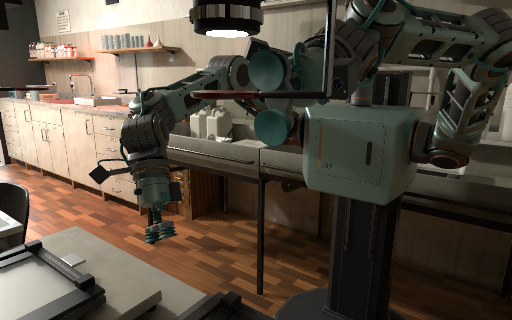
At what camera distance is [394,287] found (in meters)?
1.913

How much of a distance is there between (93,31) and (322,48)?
4.176 m

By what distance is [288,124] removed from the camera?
0.281 m

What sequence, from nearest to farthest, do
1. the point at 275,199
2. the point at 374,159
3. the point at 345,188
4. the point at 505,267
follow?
the point at 374,159
the point at 345,188
the point at 505,267
the point at 275,199

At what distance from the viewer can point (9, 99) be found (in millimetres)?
3988

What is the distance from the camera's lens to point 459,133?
2.359 ft

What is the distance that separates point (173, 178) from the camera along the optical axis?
2786mm

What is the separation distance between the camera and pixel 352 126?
0.927m

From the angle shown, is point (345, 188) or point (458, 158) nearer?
point (458, 158)

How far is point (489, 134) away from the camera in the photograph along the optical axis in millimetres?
1664

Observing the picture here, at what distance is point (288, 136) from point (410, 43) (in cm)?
65.1

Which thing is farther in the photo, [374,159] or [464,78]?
[374,159]

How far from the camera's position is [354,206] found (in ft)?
3.872

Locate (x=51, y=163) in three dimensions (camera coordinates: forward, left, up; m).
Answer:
(3.674, 2.314, -0.040)

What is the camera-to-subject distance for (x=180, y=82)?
739mm

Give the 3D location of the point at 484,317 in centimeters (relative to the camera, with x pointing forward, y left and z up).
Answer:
(167.9, -118.2, -81.4)

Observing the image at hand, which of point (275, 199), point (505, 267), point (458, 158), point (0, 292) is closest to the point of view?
point (0, 292)

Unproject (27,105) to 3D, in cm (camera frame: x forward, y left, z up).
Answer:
(374.2, 263.4, 62.8)

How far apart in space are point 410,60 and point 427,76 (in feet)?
5.397

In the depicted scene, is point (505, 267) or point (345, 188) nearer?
point (345, 188)

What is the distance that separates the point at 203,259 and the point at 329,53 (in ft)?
7.063

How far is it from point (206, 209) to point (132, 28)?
2026mm

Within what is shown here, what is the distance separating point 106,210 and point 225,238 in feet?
4.084
